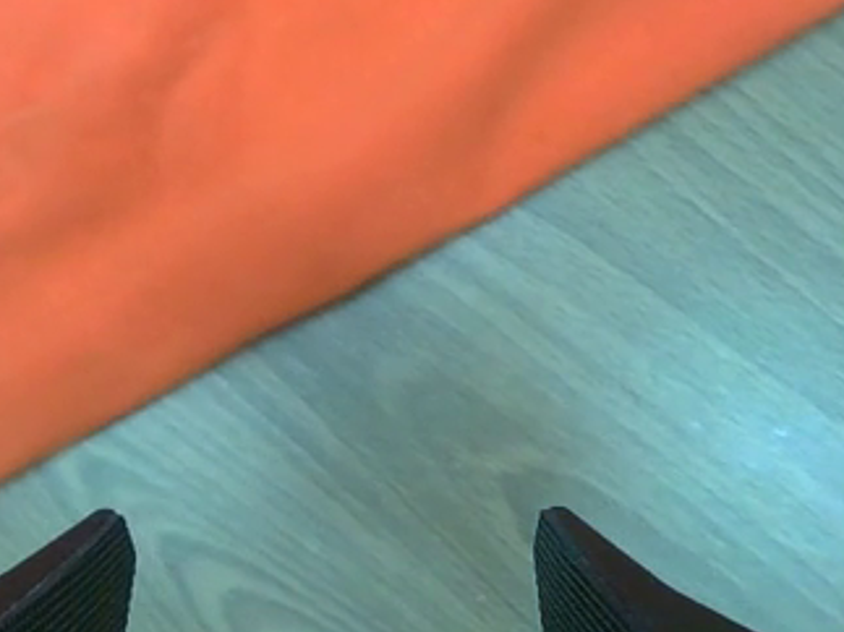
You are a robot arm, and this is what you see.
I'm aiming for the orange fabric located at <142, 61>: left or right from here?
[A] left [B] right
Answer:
A
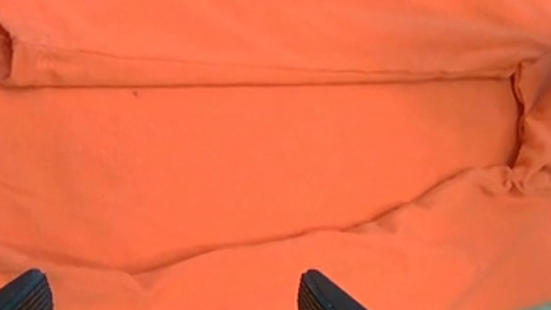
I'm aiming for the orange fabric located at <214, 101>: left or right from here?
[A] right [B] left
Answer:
A
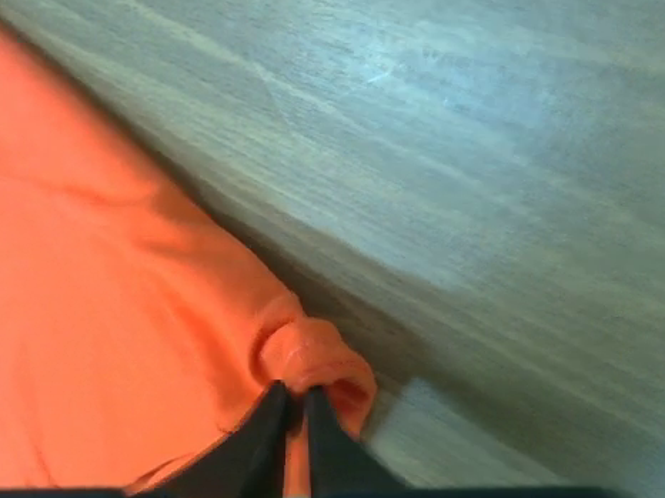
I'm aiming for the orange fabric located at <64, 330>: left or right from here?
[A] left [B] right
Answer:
A
